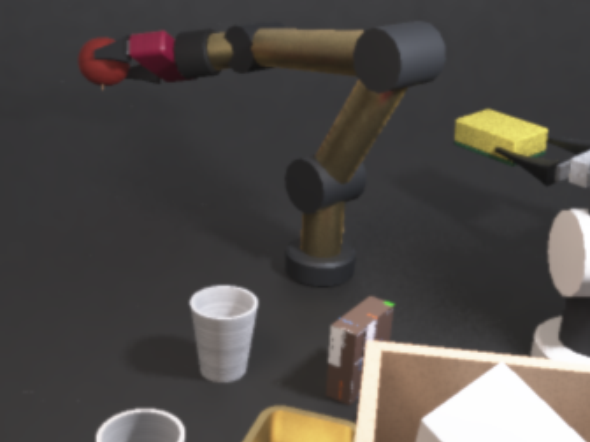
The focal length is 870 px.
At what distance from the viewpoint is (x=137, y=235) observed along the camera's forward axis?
4.089 ft

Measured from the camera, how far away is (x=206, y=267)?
3.835 feet

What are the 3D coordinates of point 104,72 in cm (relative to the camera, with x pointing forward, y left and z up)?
(139.5, 29.7, 23.1)

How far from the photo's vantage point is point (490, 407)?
56.9 cm

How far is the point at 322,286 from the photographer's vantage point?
113.0 cm

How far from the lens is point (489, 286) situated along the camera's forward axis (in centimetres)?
115.5

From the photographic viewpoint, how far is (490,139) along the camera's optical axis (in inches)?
46.46

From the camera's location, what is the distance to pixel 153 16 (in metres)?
2.564

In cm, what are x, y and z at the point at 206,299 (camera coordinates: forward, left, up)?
(94.3, 9.5, -8.4)

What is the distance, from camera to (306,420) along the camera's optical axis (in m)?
0.799
